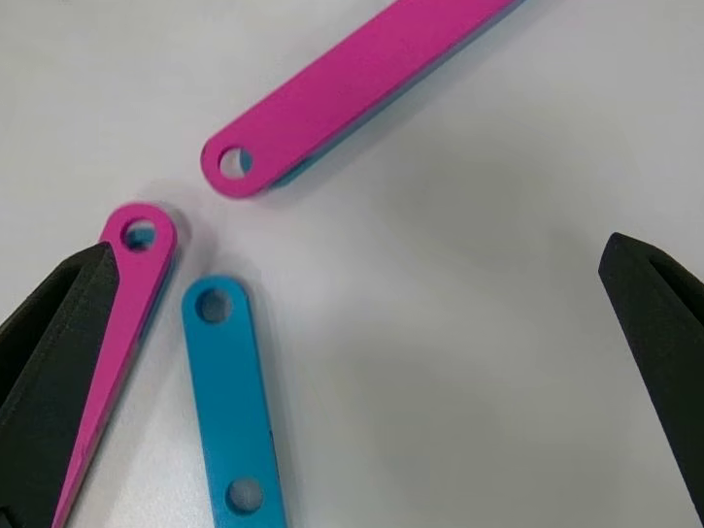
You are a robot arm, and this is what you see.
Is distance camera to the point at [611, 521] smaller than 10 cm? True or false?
False.
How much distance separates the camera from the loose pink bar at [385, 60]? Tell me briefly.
Maybe 17.6 cm.
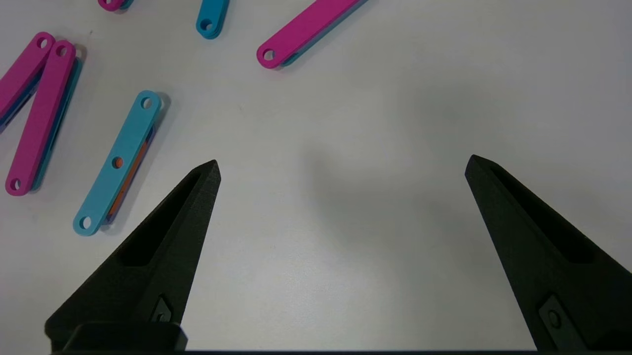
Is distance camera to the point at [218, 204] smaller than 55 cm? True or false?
True.
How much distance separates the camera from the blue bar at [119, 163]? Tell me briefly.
Maybe 24.5 cm.
